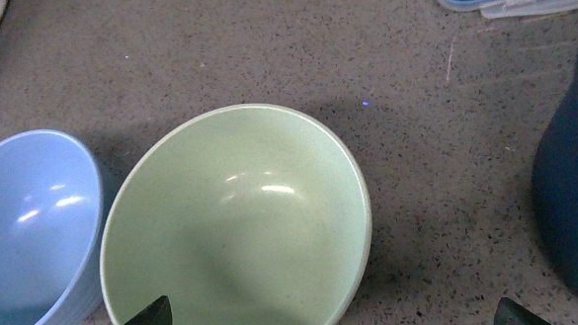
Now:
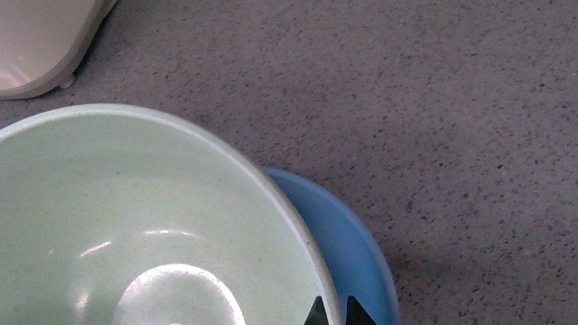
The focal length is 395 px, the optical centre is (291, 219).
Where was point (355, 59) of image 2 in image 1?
[154, 45]
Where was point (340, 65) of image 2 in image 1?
[143, 52]
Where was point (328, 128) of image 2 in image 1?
[132, 101]
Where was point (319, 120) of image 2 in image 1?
[127, 96]
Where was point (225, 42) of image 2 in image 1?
[68, 52]
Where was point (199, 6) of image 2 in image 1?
[51, 28]
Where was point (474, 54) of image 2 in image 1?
[234, 22]
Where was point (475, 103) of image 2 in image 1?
[231, 58]
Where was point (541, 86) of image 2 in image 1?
[276, 35]
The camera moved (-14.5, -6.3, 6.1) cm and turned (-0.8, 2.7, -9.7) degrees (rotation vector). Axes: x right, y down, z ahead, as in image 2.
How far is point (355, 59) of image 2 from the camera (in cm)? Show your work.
In image 1: (154, 45)
Lens distortion: small
Corrected for the turn = (154, 45) rotated by (0.8, -2.7, 9.7) degrees = (165, 13)
Parallax in x = 165 − 355 = -190 px
Pixels from centre = 165 − 291 = -126 px
Depth = (focal length × move right − pixels from centre × move ahead) / parallax = (395 × (-14.5) − (-126) × 6.1) / (-190) = (-5727.5 − (-768.6)) / (-190) = -4958.9 / (-190) = 26.1 cm
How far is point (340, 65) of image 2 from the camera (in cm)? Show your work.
In image 1: (143, 52)
Lens distortion: small
Corrected for the turn = (143, 52) rotated by (0.8, -2.7, 9.7) degrees = (152, 18)
Parallax in x = 152 − 340 = -188 px
Pixels from centre = 152 − 291 = -139 px
Depth = (focal length × move right − pixels from centre × move ahead) / parallax = (395 × (-14.5) − (-139) × 6.1) / (-188) = (-5727.5 − (-847.9)) / (-188) = -4879.6 / (-188) = 26.0 cm
